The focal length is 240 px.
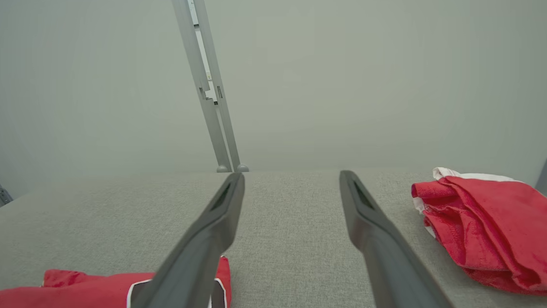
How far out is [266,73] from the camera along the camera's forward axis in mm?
687

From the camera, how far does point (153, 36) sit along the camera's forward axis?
2.290 feet

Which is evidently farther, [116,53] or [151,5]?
[116,53]

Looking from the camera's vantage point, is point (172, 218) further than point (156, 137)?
No

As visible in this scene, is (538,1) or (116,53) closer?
(538,1)

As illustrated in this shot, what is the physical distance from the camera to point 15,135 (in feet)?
2.98

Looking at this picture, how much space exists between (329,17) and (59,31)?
801mm

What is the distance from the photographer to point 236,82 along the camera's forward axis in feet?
2.34

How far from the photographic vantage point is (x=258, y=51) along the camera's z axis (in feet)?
2.19

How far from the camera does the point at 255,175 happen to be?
0.49 meters

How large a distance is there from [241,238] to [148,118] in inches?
26.16

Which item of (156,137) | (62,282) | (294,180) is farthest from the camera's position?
(156,137)

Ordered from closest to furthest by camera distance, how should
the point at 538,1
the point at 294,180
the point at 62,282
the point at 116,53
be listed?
1. the point at 62,282
2. the point at 294,180
3. the point at 538,1
4. the point at 116,53

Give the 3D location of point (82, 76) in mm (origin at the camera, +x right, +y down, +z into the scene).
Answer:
(-613, -248, 779)

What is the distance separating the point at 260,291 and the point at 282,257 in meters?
0.05

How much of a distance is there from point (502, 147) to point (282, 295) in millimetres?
785

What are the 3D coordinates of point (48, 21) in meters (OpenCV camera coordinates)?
(-0.682, -0.400, 0.721)

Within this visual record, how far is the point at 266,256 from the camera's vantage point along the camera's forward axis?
279mm

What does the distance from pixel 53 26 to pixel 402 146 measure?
43.91 inches

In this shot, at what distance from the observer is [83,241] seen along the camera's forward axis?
0.35 meters

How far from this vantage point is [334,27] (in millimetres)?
607

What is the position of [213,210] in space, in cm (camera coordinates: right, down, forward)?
(-2.2, 2.1, 8.9)

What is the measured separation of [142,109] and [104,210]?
1.533ft
